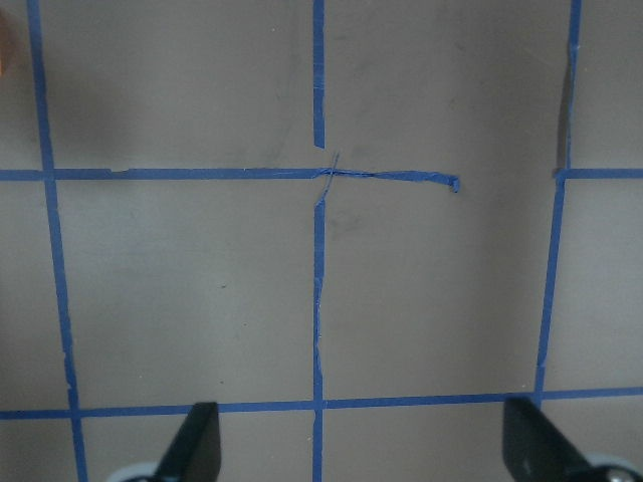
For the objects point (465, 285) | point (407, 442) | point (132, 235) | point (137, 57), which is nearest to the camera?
point (137, 57)

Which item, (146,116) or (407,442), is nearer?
(146,116)

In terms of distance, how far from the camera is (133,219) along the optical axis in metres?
0.43

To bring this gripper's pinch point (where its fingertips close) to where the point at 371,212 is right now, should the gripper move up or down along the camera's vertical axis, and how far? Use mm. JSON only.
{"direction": "up", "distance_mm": 87}

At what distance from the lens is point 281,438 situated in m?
0.49

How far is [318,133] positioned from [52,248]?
10.59 inches

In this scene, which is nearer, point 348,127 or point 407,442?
point 348,127

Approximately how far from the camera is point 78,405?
18.38 inches

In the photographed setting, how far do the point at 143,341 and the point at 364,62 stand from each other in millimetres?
339

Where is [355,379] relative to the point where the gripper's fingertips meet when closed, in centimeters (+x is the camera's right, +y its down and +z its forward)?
(2.1, 8.4, 32.4)

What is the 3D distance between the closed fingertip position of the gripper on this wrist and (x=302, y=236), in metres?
0.30

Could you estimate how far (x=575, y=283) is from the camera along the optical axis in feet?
1.58

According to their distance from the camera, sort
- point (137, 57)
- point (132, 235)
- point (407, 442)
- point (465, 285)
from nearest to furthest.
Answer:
1. point (137, 57)
2. point (132, 235)
3. point (465, 285)
4. point (407, 442)

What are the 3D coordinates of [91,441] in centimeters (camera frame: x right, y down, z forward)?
(-23.7, 20.4, 47.6)

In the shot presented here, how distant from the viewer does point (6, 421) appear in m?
0.46

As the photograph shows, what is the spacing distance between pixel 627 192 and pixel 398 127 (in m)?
0.24

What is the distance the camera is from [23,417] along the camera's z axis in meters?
0.47

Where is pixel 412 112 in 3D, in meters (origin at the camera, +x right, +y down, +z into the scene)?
(0.083, -0.120, 0.432)

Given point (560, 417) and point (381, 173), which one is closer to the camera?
point (381, 173)

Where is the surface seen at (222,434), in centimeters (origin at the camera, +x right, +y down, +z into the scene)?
(-10.5, 20.0, 48.7)

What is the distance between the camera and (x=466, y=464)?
518mm

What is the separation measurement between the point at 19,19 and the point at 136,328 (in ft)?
0.95

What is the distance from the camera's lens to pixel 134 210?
1.413 feet

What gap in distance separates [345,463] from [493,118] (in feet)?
1.27

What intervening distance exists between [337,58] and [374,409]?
13.87 inches

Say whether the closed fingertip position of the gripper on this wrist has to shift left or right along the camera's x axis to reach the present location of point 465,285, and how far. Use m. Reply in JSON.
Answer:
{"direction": "right", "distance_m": 0.132}

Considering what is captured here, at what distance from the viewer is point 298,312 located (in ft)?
1.52
